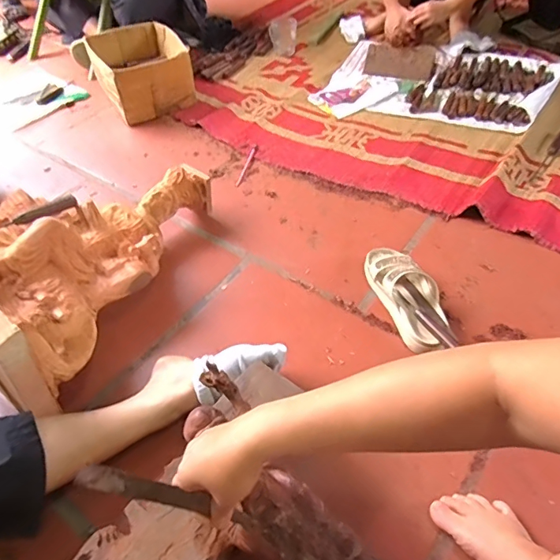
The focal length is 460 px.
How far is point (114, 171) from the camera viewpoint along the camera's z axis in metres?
1.18

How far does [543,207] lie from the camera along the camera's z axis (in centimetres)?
98.2

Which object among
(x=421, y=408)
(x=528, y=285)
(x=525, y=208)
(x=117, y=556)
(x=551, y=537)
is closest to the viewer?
(x=421, y=408)

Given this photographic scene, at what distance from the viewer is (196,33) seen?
1.59 metres

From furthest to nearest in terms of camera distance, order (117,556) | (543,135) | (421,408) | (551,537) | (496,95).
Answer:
(496,95), (543,135), (551,537), (117,556), (421,408)

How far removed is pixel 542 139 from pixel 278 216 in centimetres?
71.0

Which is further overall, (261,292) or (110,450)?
(261,292)

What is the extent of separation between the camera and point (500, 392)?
0.32m

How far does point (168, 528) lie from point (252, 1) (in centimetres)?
218.5

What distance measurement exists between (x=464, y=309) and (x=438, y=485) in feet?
1.05

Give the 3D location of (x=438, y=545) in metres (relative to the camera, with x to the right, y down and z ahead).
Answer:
(0.195, 0.327, 0.576)

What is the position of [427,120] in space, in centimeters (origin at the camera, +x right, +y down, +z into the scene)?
(39.5, -42.8, 122.8)

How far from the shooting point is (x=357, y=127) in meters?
1.24

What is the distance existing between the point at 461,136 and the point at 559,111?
0.963ft

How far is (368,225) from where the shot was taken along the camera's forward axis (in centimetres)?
97.6

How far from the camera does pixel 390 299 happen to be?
31.59 inches

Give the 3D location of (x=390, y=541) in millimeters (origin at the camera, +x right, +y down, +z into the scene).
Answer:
(135, 322, 575)

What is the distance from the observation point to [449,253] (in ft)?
2.97

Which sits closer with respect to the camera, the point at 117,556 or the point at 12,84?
the point at 117,556

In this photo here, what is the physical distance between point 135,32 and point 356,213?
3.089ft

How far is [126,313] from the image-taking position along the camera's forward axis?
818mm

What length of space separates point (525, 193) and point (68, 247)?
0.94 meters

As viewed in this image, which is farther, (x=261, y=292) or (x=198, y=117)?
(x=198, y=117)
